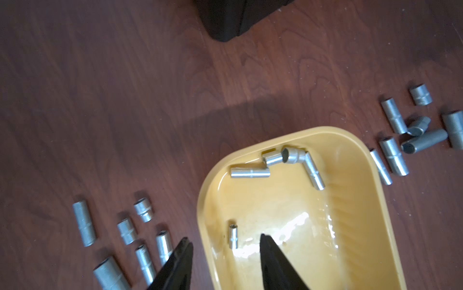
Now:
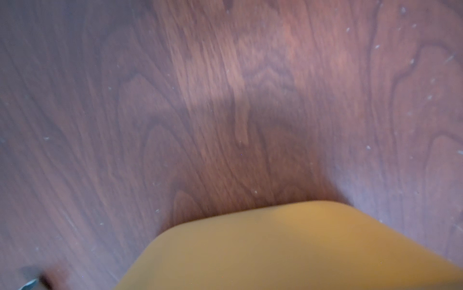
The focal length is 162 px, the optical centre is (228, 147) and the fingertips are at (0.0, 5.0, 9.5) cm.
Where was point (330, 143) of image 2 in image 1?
[289, 117]
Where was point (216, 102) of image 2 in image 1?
[239, 101]
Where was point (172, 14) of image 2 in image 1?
[221, 67]
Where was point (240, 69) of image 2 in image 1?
[248, 88]
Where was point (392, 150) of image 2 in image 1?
[315, 119]
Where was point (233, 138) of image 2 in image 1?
[247, 116]
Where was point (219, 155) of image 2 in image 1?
[241, 124]
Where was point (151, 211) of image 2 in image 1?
[209, 153]
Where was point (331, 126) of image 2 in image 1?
[288, 109]
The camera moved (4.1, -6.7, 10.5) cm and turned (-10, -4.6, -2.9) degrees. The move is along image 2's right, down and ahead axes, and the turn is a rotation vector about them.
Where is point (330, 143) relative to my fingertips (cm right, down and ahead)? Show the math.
Same point in image 1: (289, 117)
Lens distortion: small
With the camera's turn undone = (289, 117) rotated by (10, 4.6, 2.9) degrees = (310, 89)
Parallax in y = 89 - 143 = -54 px
Pixels from centre = 89 - 147 = -58 px
Depth = (focal length * move down - pixels from centre * move ahead) / parallax = (162 * (-6.7) - (-58) * 10.5) / (-54) = (-1085.4 - (-609)) / (-54) = -476.4 / (-54) = 8.8 cm
Right of the camera = (x - centre x) * depth / focal length = (330 - 228) * 8.8 / 162 = 5.5 cm
Down from the camera = (y - centre y) * depth / focal length = (143 - 147) * 8.8 / 162 = -0.2 cm
From the fingertips = (right, down, depth) - fingertips = (5.5, -0.2, 8.8) - (0.0, 5.0, 9.5) = (5.5, -5.2, -0.7) cm
Would closing now pinch that exact spot? no
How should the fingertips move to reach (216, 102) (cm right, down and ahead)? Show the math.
Same point in image 1: (239, 101)
Lens distortion: small
With the camera's turn undone = (239, 101) rotated by (10, 4.6, 2.9) degrees = (257, 69)
Parallax in x = 257 - 216 = 41 px
Pixels from centre = 257 - 228 = 29 px
Depth = (focal length * move right - pixels from centre * move ahead) / parallax = (162 * 4.1 - 29 * 10.5) / 41 = (664.2 - 304.5) / 41 = 359.7 / 41 = 8.8 cm
Right of the camera = (x - centre x) * depth / focal length = (216 - 228) * 8.8 / 162 = -0.7 cm
Down from the camera = (y - centre y) * depth / focal length = (102 - 147) * 8.8 / 162 = -2.4 cm
From the fingertips = (right, down, depth) - fingertips = (-0.7, -2.4, 8.8) - (0.0, 5.0, 9.5) = (-0.7, -7.4, -0.7) cm
Would closing now pinch that exact spot? no
